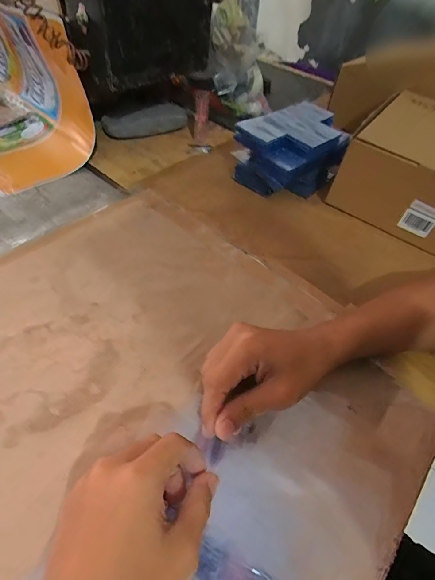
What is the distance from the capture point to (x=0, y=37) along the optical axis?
68.6cm

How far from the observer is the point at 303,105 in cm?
55.9

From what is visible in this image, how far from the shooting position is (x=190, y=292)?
1.274ft

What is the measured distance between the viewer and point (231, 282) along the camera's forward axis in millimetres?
403

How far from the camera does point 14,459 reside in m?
0.263

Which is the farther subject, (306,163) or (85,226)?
(306,163)

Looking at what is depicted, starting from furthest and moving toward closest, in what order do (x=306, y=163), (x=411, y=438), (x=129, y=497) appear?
(x=306, y=163) → (x=411, y=438) → (x=129, y=497)

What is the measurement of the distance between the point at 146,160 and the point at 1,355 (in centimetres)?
40.4

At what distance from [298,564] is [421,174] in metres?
0.446

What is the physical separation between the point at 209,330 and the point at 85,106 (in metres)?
0.403

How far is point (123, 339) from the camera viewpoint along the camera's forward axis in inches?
13.36

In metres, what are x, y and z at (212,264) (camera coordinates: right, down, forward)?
(-0.006, -0.032, 0.421)

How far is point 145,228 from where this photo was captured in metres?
0.455

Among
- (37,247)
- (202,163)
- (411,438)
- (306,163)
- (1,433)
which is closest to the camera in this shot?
(1,433)

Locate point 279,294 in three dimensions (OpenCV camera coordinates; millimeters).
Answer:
(74, 5, 402)

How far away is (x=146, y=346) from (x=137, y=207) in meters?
0.237

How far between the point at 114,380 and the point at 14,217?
29.8cm

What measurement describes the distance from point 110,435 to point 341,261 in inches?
13.82

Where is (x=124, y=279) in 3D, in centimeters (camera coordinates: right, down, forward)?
(-10.8, -1.2, 39.0)

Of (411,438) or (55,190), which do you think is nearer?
(411,438)

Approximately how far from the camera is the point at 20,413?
0.934ft

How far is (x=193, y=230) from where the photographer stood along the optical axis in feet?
1.526

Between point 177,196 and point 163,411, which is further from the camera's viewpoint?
point 177,196
